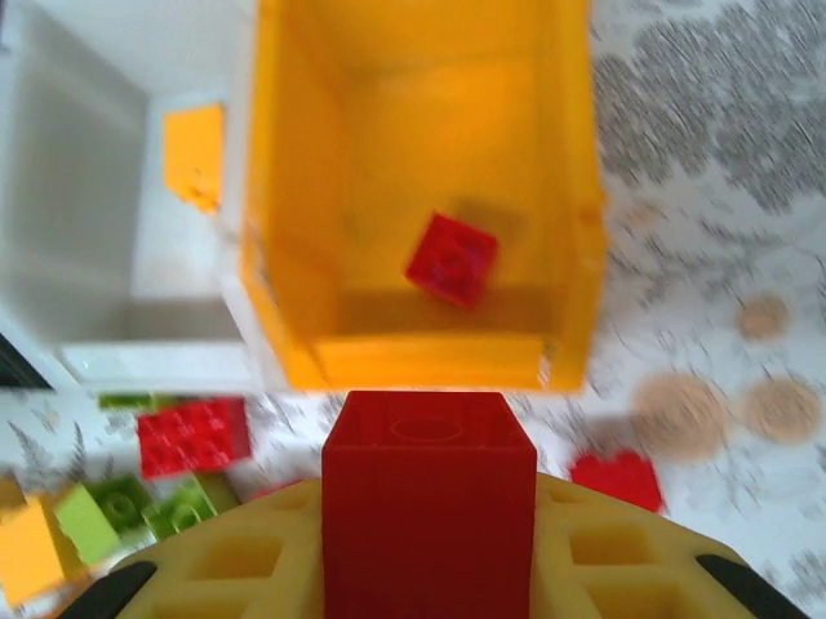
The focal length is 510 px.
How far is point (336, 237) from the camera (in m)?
0.241
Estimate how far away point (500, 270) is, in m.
0.235
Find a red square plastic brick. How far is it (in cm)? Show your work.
Pixel: (429, 498)
Endpoints: (322, 505), (534, 505)
Size in pixels = 534 − 322 = 212 px
Physical size ≈ 2.6 cm
Distance = focal length × physical size / size in pixels = 510 × 2.6 / 212 = 6.3 cm
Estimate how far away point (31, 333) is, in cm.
21.4
